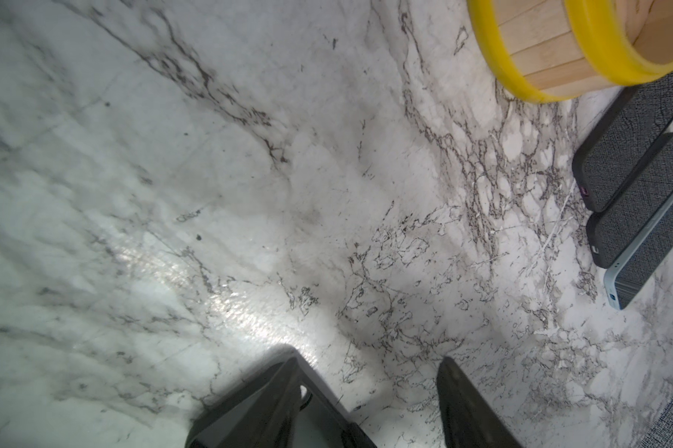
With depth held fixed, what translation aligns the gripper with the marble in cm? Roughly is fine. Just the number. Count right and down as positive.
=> [-5, -5]
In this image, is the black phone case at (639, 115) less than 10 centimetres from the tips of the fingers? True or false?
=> false
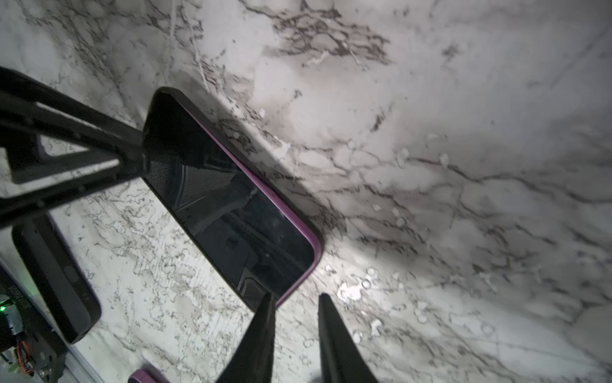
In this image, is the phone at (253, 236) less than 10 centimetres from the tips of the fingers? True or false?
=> true
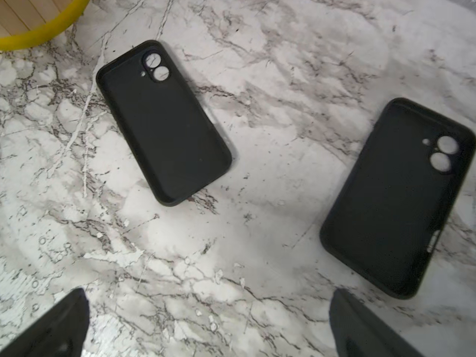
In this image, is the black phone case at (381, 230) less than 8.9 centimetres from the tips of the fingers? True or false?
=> false
